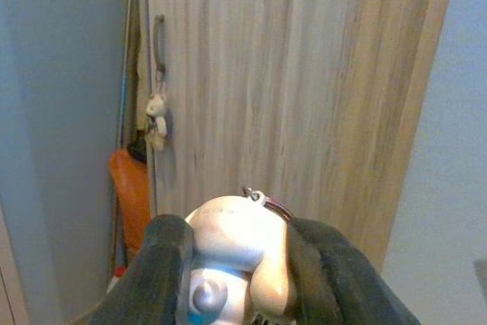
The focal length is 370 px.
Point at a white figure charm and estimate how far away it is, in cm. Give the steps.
Location: (157, 132)
Opposite edges: (156, 93), (156, 150)
Size in the image = 150 − 93 = 57 px
True size ≈ 11.8 cm
Depth = focal length × true size / size in the image = 370 × 11.8 / 57 = 76.6 cm
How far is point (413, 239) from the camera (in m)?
0.434
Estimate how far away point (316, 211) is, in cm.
66.8
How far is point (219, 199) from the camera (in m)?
0.110
